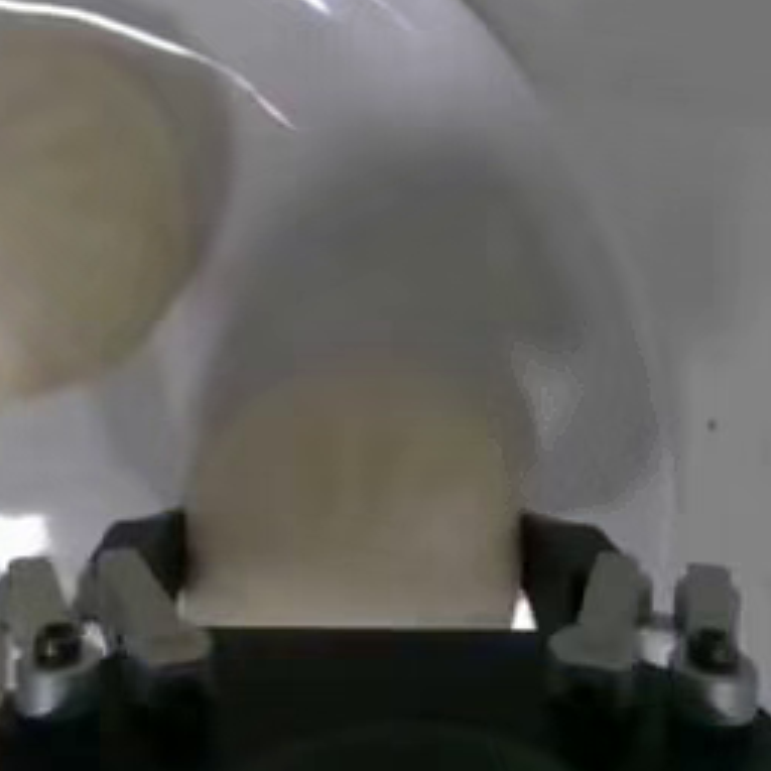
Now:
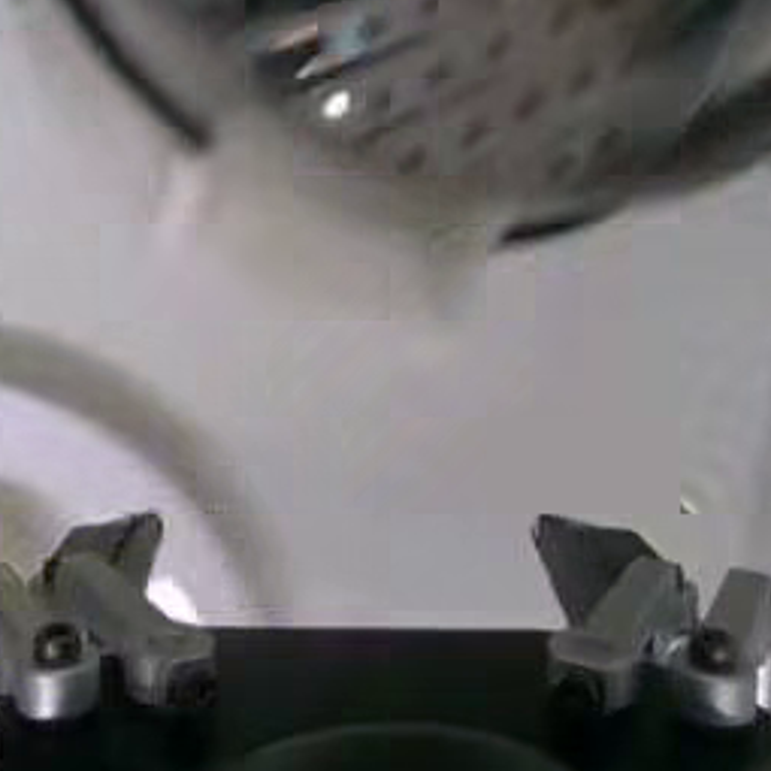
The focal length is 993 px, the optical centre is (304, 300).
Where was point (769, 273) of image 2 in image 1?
out of view
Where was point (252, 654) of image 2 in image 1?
on the gripper
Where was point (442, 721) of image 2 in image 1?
on the gripper
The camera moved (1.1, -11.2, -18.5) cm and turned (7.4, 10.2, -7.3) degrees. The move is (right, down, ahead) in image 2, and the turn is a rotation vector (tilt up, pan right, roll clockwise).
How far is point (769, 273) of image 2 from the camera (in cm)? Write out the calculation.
Match in image 1: out of view, so can't triangulate
Depth by eye ≈ 51.2 cm
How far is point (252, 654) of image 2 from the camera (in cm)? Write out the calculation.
Match in image 1: it moves with the camera, so can't triangulate
Depth by eye ≈ 16.1 cm
